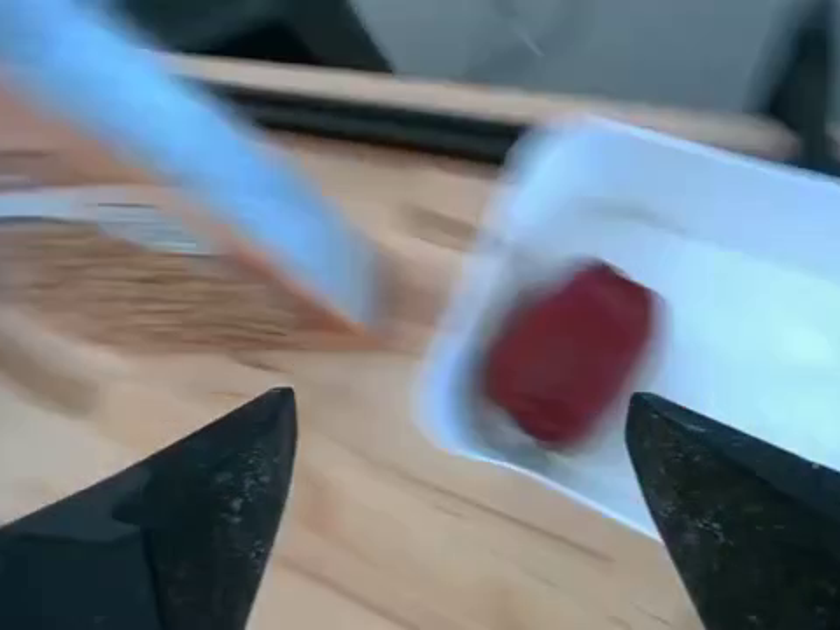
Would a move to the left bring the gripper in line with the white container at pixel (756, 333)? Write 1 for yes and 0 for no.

0

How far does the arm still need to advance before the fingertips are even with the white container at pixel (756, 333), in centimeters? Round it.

12 centimeters

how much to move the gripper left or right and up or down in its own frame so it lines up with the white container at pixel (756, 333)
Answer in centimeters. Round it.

13 centimeters right, 3 centimeters down

